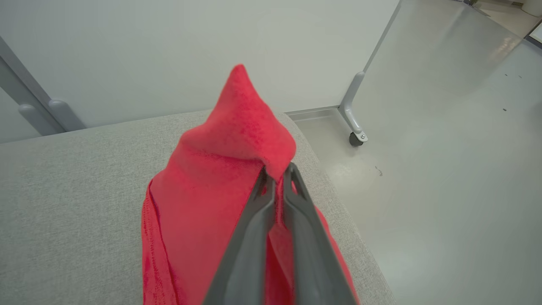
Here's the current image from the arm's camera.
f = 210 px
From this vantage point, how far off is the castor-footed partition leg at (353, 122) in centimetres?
About 93 cm.

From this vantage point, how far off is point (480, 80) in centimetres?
About 138 cm.

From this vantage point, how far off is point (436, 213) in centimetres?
About 77 cm.

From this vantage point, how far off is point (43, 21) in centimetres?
About 38 cm.

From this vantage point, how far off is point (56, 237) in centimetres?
About 22 cm.

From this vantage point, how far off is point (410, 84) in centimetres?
About 126 cm.

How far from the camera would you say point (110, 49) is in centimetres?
About 47 cm.

